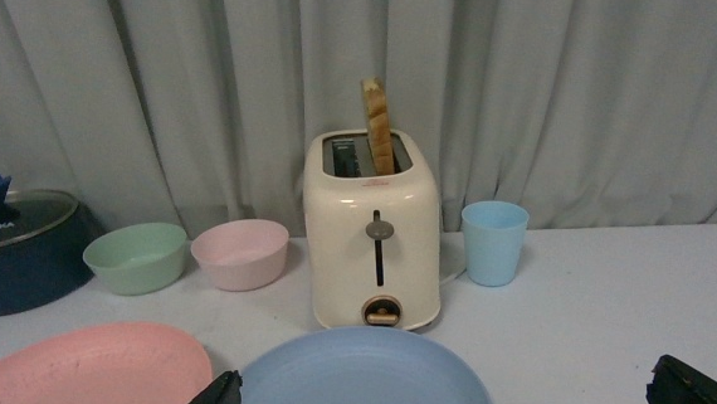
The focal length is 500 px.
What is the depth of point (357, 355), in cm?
48.8
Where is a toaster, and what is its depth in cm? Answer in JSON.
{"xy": [371, 224], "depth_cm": 43.7}
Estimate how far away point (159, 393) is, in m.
0.45
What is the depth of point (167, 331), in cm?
48.7
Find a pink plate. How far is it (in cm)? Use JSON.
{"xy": [74, 400], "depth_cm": 44.7}
